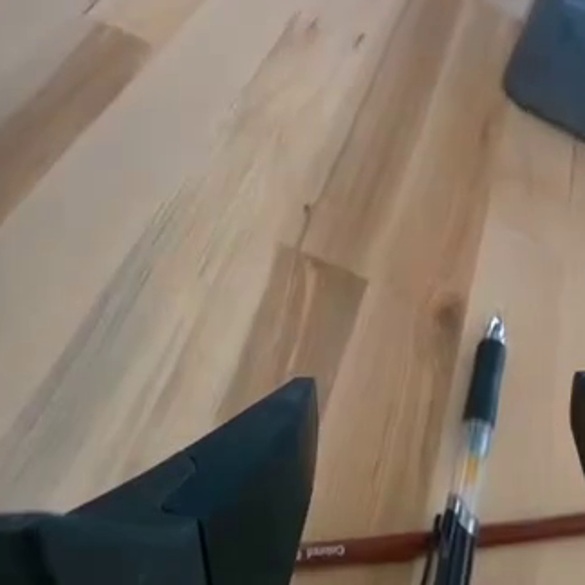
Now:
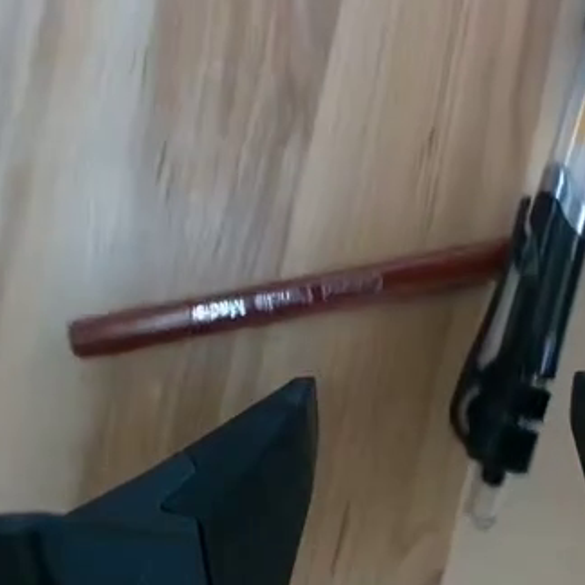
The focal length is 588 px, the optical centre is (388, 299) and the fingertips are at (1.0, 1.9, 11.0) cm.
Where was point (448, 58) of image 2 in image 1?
[387, 429]
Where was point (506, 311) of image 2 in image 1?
[432, 580]
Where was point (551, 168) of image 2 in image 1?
[451, 497]
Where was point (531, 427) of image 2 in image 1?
out of view
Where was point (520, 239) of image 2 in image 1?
[437, 536]
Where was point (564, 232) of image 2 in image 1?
[461, 534]
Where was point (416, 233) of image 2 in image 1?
[364, 524]
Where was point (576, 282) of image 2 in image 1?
[471, 566]
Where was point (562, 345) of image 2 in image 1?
out of view
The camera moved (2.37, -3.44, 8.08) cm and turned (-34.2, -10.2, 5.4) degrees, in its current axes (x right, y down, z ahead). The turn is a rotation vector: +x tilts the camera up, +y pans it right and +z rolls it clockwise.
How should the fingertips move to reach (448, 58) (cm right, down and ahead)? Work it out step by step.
In image 1: (387, 429)
Lens distortion: small
With the camera's turn undone = (387, 429) rotated by (34.2, 10.2, -5.4) degrees = (494, 57)
Shift in x = 494 − 448 = 46 px
Pixels from centre = 494 − 388 = 106 px
Depth = (focal length × move right − pixels from centre × move ahead) ÷ shift = (588 × 2.37 − 106 × 8.08) ÷ 46 = (1393.56 − 856.48) ÷ 46 = 537.08 ÷ 46 = 11.7 cm
Right of the camera = (x − centre x) × depth ÷ focal length = (448 − 388) × 11.7 ÷ 588 = 1.2 cm
Down from the camera = (y − centre y) × depth ÷ focal length = (58 − 299) × 11.7 ÷ 588 = -4.8 cm
Offset = (right, down, depth) − fingertips = (1.2, -4.8, 11.7) − (1.0, 1.9, 11.0) = (0.2, -6.7, 0.7) cm
Between the fingers? no
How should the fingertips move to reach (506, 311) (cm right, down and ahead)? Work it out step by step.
In image 1: (432, 580)
Lens distortion: small
With the camera's turn undone = (432, 580) rotated by (34.2, 10.2, -5.4) degrees = (543, 202)
Shift in y = 202 − 311 = -109 px
Pixels from centre = 202 − 299 = -97 px
Depth = (focal length × move down − pixels from centre × move ahead) ÷ shift = (588 × (-3.44) − (-97) × 8.08) ÷ (-109) = (-2022.72 − (-783.76)) ÷ (-109) = -1238.96 ÷ (-109) = 11.4 cm
Right of the camera = (x − centre x) × depth ÷ focal length = (506 − 388) × 11.4 ÷ 588 = 2.3 cm
Down from the camera = (y − centre y) × depth ÷ focal length = (311 − 299) × 11.4 ÷ 588 = 0.2 cm
Offset = (right, down, depth) − fingertips = (2.3, 0.2, 11.4) − (1.0, 1.9, 11.0) = (1.3, -1.7, 0.4) cm
Between the fingers? maybe
